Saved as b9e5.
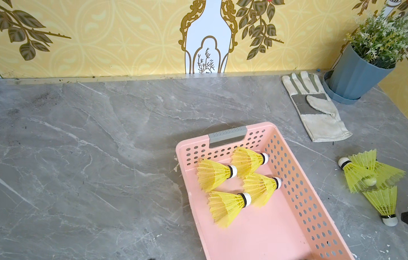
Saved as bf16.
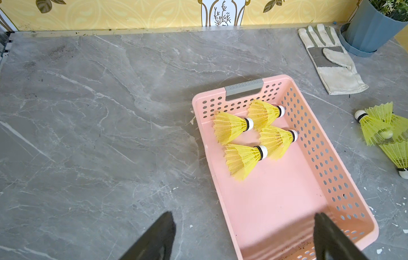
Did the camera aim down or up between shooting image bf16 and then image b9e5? up
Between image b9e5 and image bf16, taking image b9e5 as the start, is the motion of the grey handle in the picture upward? yes
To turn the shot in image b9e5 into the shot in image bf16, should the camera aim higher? no
